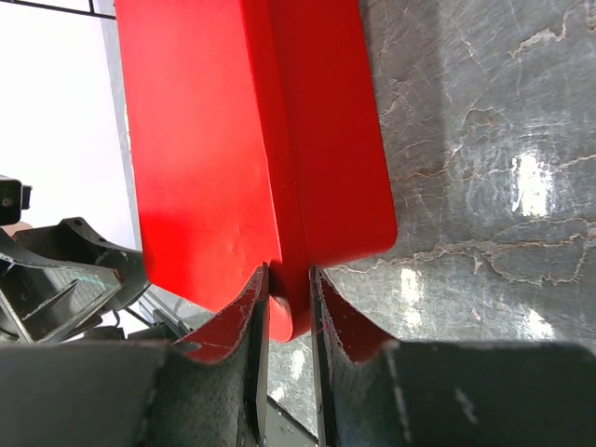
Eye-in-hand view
am i right that the point at x=372, y=151 is further from camera than the point at x=164, y=277
Return JSON.
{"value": false}
Estimate the distance between the camera and the point at x=542, y=46. Use inches. Return JSON.
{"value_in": 4.5}
Of the point at x=311, y=54 and the point at x=115, y=121, which is a longer way from the camera? Return JSON.
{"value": "point at x=115, y=121"}
What's the depth of the point at x=166, y=413 in this frame? Use inches. Return JSON.
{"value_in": 1.3}
Is the point at x=518, y=307 less than 2 in out from the lens? Return JSON.
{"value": false}
How far do you reckon the point at x=166, y=413 is from the point at x=311, y=54? Use inches. Return JSON.
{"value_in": 5.8}
